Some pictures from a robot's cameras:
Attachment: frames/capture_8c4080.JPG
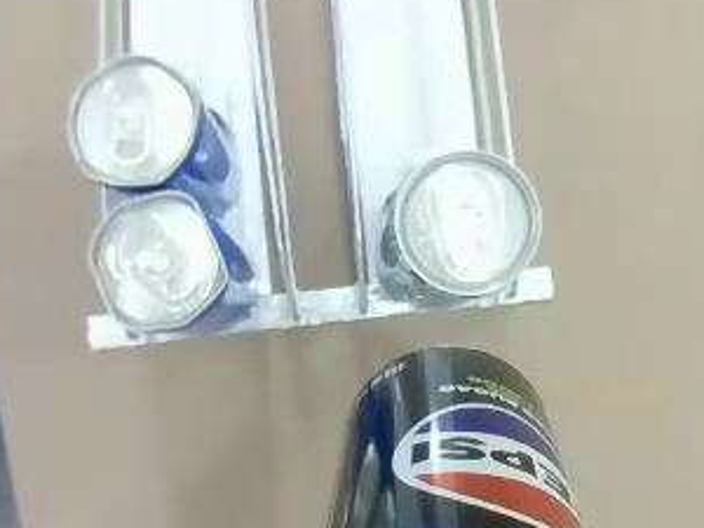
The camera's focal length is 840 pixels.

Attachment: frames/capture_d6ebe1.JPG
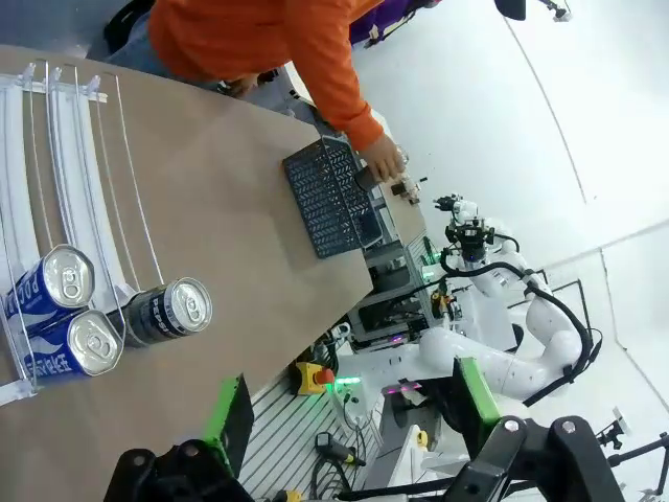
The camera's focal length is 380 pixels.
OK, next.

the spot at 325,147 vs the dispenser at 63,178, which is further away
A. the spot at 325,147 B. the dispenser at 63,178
A
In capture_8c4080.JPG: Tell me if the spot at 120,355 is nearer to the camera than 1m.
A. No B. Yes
B
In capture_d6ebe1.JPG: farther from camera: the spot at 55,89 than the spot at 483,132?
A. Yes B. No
B
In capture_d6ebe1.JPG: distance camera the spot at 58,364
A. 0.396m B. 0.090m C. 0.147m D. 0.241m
D
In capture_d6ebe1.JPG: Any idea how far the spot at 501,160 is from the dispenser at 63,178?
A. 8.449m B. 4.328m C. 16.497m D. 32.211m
B
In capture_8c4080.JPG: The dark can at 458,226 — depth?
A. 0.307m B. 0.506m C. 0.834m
A
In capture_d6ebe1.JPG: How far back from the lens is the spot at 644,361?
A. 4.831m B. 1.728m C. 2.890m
C
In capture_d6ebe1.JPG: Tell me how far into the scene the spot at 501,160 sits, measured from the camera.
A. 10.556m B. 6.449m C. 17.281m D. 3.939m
D
